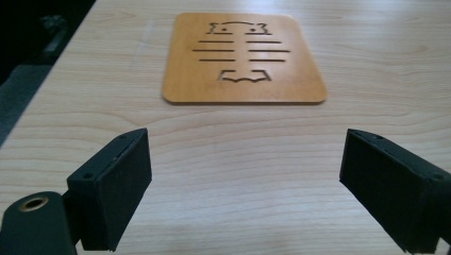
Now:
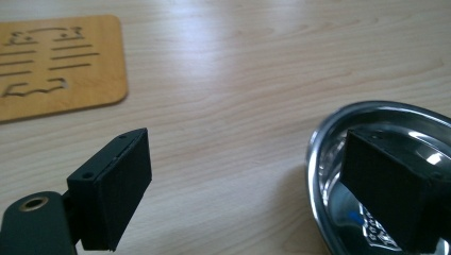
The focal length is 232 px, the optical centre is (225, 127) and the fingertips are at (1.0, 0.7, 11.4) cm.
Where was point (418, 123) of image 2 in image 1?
out of view
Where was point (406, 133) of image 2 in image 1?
out of view
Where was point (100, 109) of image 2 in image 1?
[304, 107]
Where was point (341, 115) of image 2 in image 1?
out of view
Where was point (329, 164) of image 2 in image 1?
out of view
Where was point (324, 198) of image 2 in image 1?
out of view
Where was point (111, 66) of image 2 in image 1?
[304, 65]
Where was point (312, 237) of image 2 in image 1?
out of view
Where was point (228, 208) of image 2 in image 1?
out of view
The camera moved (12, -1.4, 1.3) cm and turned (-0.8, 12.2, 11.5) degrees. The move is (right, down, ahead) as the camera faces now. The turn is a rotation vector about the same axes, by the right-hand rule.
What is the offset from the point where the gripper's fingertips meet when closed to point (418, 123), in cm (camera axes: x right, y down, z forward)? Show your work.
Match in image 1: out of view, so can't triangulate
Depth by eye ≈ 14.9 cm
Right of the camera ≈ 12.6 cm
Down from the camera ≈ -0.3 cm
Offset = (right, down, depth) - fingertips = (12.6, -0.3, 14.9) - (1.0, 0.7, 11.4) = (11.6, -1.0, 3.5) cm
Between the fingers? no
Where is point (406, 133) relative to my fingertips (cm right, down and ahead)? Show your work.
Match in image 1: out of view, so can't triangulate
Depth by eye ≈ 15.2 cm
Right of the camera = (x - centre x) * depth / focal length = (406 - 225) * 15.2 / 232 = 11.9 cm
Down from the camera = (y - centre y) * depth / focal length = (133 - 127) * 15.2 / 232 = 0.4 cm
Offset = (right, down, depth) - fingertips = (11.9, 0.4, 15.2) - (1.0, 0.7, 11.4) = (10.9, -0.3, 3.8) cm
Between the fingers? no
